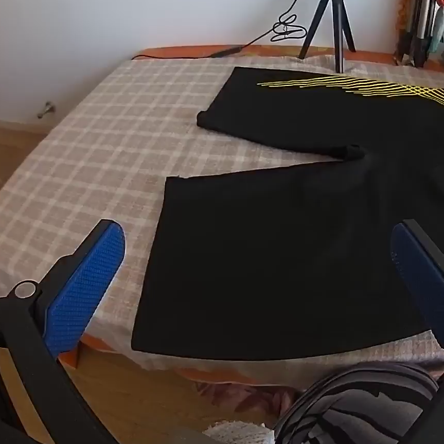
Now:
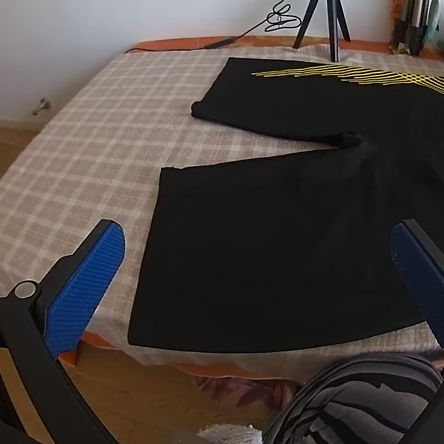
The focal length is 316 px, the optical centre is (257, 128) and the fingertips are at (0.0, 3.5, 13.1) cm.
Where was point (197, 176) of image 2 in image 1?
[202, 185]
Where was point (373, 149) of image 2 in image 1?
[377, 162]
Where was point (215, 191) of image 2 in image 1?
[223, 202]
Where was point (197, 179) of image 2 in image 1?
[202, 188]
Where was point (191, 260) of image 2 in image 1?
[198, 270]
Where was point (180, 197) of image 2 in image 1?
[185, 205]
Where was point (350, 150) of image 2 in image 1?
[354, 162]
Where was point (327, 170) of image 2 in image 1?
[331, 182]
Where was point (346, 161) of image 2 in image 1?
[350, 173]
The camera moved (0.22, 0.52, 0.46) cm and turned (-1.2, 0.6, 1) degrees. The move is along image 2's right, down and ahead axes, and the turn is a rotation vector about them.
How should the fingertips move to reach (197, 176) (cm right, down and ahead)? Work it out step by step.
Same point in image 1: (202, 185)
Lens distortion: small
Corrected for the turn = (202, 185) rotated by (1.2, -0.6, -1) degrees = (200, 179)
Shift in x = 200 − 197 = 3 px, too small to triangulate
Depth by eye ≈ 34.3 cm
Right of the camera ≈ -6.7 cm
Down from the camera ≈ 5.3 cm
Offset = (right, down, depth) − fingertips = (-6.7, 5.3, 34.3) − (0.0, 3.5, 13.1) = (-6.7, 1.8, 21.2) cm
Between the fingers? no
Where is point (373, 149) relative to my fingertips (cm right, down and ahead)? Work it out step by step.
Same point in image 1: (377, 162)
Lens distortion: small
Corrected for the turn = (377, 162) rotated by (1.2, -0.6, -1) degrees = (374, 153)
Shift in y = 153 − 149 = 4 px, too small to triangulate
Depth by eye ≈ 35.5 cm
Right of the camera ≈ 13.7 cm
Down from the camera ≈ 2.5 cm
Offset = (right, down, depth) − fingertips = (13.7, 2.5, 35.5) − (0.0, 3.5, 13.1) = (13.7, -1.0, 22.4) cm
Between the fingers? no
